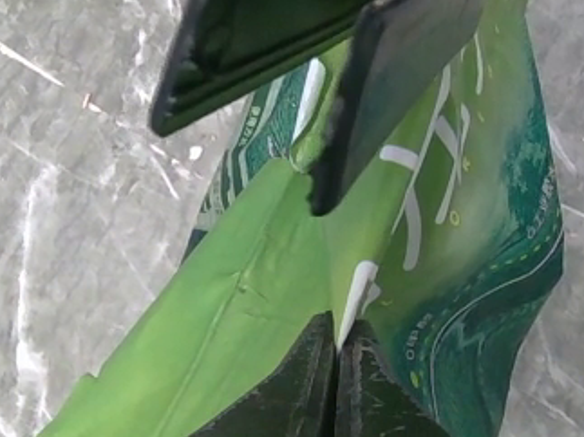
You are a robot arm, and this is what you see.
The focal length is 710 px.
the green bag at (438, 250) horizontal offset from tool tip	Right 2.1 cm.
remaining gripper advance to the green bag	2.6 cm.
